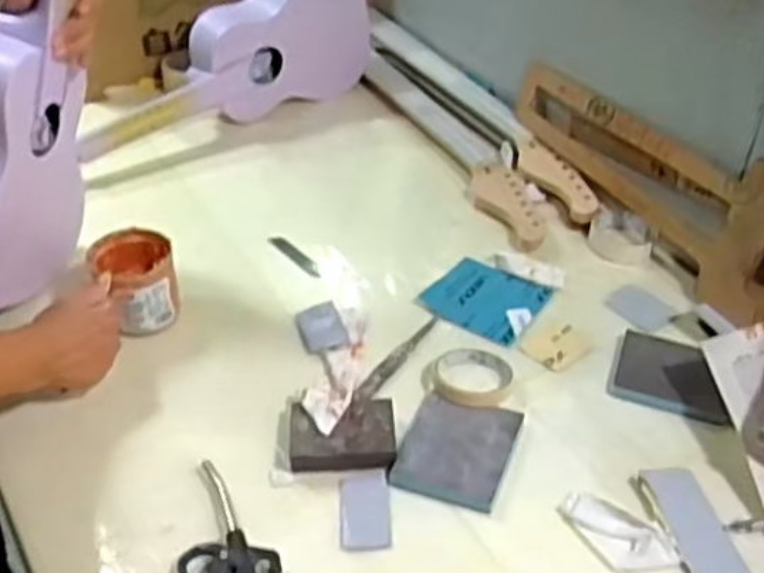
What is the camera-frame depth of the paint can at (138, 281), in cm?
92.6
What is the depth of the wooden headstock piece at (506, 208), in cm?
113.2
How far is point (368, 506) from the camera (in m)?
0.77
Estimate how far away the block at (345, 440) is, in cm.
82.0
